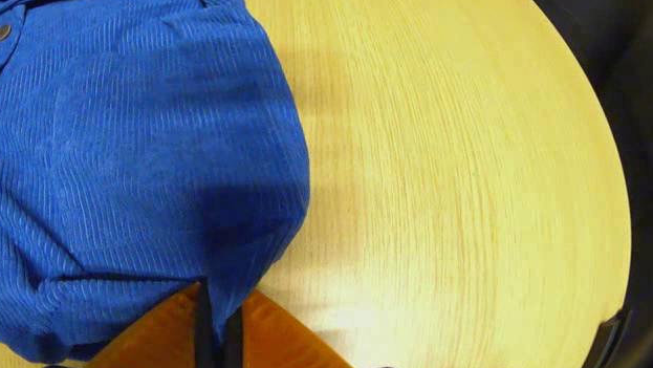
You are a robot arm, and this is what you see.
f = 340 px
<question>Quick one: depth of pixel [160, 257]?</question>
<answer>Around 0.130 m.</answer>
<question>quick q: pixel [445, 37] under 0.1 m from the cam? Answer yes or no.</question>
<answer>No.</answer>
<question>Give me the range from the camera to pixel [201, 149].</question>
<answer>Around 0.151 m.</answer>
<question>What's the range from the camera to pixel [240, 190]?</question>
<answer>Around 0.149 m.</answer>
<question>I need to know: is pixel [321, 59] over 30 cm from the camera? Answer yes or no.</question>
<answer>No.</answer>
